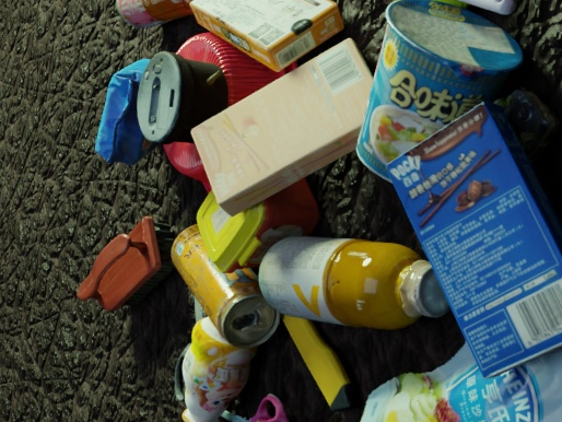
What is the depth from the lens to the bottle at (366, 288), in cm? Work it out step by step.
Edges: (259, 275), (444, 293)
Real span parallel to the image plane: about 14.4 cm
Apparent span = sqrt((444 - 259)^2 + (293 - 275)^2) = 186 px
Focal length: about 1000 px
Depth = focal length * real span / apparent span = 1000 * 14.4 / 186 = 77.4 cm
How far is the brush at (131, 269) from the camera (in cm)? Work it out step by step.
Edges: (82, 300), (167, 226)
Real span parallel to the image plane: about 12.6 cm
Apparent span = sqrt((167 - 82)^2 + (300 - 226)^2) = 113 px
Depth = focal length * real span / apparent span = 1000 * 12.6 / 113 = 111.5 cm
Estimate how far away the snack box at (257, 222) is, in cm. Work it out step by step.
Edges: (201, 237), (318, 206)
Real span parallel to the image plane: about 10.6 cm
Apparent span = sqrt((318 - 201)^2 + (237 - 206)^2) = 121 px
Depth = focal length * real span / apparent span = 1000 * 10.6 / 121 = 87.6 cm
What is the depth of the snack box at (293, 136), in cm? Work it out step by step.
Edges: (207, 174), (372, 80)
Real span parallel to the image plane: about 15.6 cm
Apparent span = sqrt((372 - 207)^2 + (174 - 80)^2) = 190 px
Depth = focal length * real span / apparent span = 1000 * 15.6 / 190 = 82.1 cm
